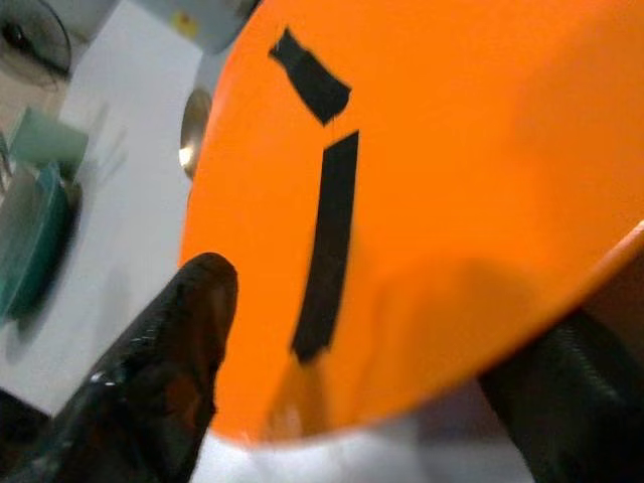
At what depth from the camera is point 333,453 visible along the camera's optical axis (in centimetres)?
11.1

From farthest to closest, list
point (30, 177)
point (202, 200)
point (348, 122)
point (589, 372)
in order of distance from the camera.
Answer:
point (30, 177), point (202, 200), point (348, 122), point (589, 372)

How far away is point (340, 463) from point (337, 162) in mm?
89

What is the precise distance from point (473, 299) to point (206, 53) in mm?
314

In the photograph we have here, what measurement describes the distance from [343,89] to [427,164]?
60 mm

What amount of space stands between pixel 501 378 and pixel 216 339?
52 millimetres

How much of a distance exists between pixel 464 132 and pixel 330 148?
55mm

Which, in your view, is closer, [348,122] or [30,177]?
[348,122]

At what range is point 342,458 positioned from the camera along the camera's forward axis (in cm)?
10.9

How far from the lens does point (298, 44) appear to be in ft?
0.61

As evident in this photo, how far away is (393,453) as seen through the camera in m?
0.10

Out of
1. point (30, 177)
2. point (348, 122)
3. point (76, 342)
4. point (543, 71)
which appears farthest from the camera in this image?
point (30, 177)

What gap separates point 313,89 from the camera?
0.17 meters

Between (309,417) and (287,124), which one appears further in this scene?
(287,124)

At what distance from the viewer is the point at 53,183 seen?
472mm

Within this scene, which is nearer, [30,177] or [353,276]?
[353,276]

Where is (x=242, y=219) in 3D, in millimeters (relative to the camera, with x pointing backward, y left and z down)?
(-171, 32, -8)

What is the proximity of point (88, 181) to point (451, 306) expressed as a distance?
1.560ft

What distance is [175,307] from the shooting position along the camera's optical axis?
7.3 cm

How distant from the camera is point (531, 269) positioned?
0.223ft

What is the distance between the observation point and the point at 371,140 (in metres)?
0.13

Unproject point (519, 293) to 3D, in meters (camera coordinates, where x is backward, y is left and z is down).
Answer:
(-0.068, -0.033, 0.009)

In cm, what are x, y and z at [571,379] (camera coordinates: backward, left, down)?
(-6.1, -3.7, 2.1)
